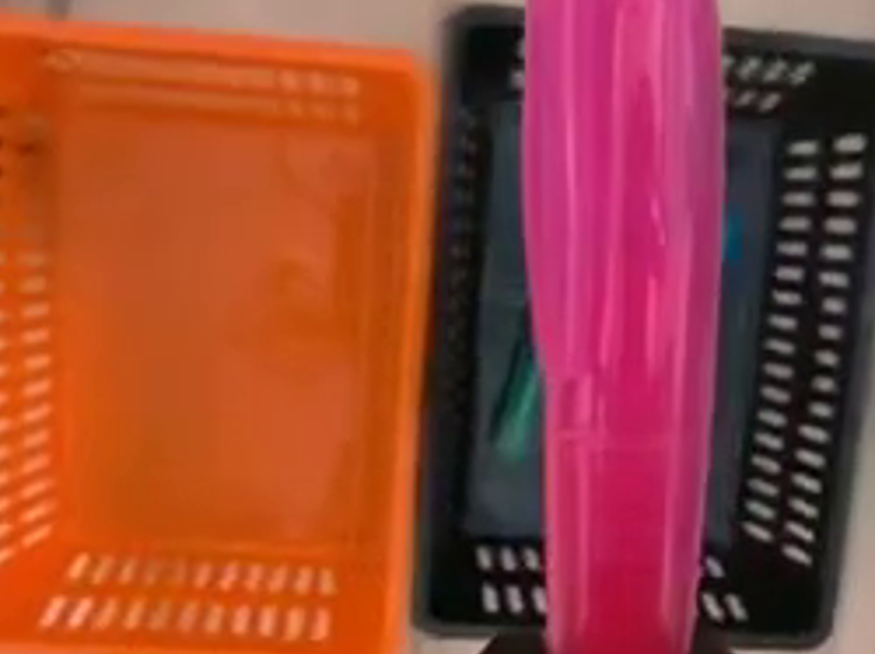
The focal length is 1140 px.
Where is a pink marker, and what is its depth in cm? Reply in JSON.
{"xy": [624, 29], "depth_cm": 7.4}
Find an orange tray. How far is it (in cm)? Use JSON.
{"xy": [183, 169], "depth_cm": 31.0}
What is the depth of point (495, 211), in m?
0.322
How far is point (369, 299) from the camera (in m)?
0.324
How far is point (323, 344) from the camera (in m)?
0.326
